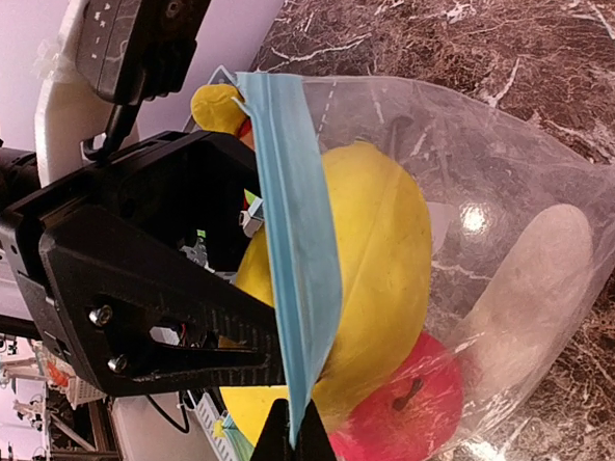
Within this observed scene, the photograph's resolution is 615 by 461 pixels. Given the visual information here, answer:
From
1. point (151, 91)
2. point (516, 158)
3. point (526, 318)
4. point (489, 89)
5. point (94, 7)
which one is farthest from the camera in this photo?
point (489, 89)

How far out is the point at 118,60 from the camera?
80mm

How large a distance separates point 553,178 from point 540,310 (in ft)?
0.29

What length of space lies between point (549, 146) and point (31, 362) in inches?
55.15

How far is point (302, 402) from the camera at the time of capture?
0.264 feet

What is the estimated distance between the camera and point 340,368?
0.10 m

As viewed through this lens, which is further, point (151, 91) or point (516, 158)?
point (516, 158)

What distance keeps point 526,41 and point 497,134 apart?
3.74 inches

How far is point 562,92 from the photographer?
0.20m

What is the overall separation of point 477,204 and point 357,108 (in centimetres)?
15.1

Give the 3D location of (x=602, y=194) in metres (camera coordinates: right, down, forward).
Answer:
(0.187, -0.023, 0.172)

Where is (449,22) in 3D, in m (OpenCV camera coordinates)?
(0.142, -0.204, 0.291)

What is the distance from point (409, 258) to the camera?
11.0 centimetres

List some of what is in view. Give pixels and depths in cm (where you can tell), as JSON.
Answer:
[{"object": "red apple", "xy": [401, 413], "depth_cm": 14.6}, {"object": "zip-top bag", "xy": [510, 190], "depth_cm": 21.7}, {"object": "blue zipper strip", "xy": [300, 252]}]

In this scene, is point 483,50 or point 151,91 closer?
point 151,91

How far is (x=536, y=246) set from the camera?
0.20m

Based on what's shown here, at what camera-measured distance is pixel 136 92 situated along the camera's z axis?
9.1cm

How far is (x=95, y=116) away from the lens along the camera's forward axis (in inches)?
4.15
